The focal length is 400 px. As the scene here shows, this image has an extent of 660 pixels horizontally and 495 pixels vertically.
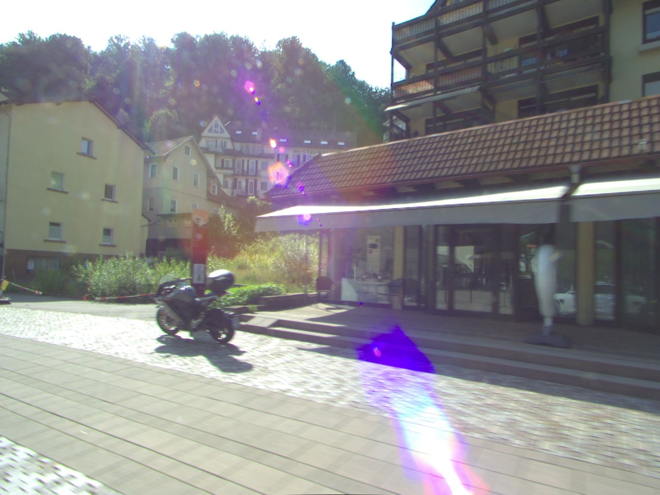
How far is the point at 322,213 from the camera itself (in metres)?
8.72

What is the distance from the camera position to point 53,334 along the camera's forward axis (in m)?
8.32

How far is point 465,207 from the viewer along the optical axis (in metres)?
6.92

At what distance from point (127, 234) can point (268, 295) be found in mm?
31143

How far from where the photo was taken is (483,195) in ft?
26.7

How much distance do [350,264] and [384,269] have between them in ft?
4.12

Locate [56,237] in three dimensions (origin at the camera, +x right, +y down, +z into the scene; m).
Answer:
(-21.04, -0.71, 31.45)

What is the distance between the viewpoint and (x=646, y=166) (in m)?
7.39

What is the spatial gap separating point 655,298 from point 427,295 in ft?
15.9

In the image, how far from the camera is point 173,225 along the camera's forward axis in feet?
143

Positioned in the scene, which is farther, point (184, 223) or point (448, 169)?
point (184, 223)

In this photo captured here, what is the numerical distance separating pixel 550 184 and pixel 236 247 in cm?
3401

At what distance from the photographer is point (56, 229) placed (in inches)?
1239

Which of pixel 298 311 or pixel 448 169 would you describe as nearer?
pixel 448 169

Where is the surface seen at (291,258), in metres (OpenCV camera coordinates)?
(-1.92, 0.50, 20.06)

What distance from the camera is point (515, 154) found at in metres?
8.39

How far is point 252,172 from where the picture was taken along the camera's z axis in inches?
2606

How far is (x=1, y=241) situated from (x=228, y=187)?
39.1 meters

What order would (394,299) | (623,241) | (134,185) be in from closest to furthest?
(623,241) → (394,299) → (134,185)

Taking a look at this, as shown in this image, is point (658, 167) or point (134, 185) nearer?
point (658, 167)

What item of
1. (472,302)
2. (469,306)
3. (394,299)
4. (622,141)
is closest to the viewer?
(622,141)

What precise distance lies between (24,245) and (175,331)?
27.8m

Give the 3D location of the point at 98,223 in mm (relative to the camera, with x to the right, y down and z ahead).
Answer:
(-19488, -1901, 34420)
